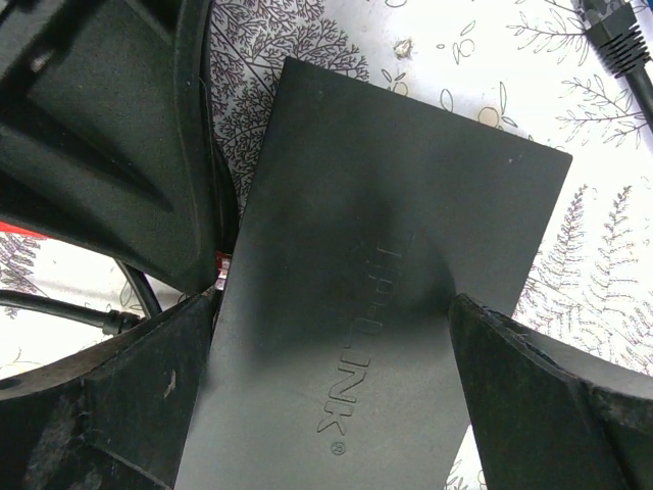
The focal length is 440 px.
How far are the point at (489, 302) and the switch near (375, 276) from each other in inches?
About 1.7 inches
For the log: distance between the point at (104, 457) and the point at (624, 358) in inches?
About 8.2 inches
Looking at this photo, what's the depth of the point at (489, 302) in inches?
About 6.0 inches
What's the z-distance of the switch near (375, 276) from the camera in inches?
About 5.8 inches
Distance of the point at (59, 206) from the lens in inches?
About 4.6 inches
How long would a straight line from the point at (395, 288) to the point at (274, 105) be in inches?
About 2.8 inches
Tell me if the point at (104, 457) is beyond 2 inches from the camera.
Yes
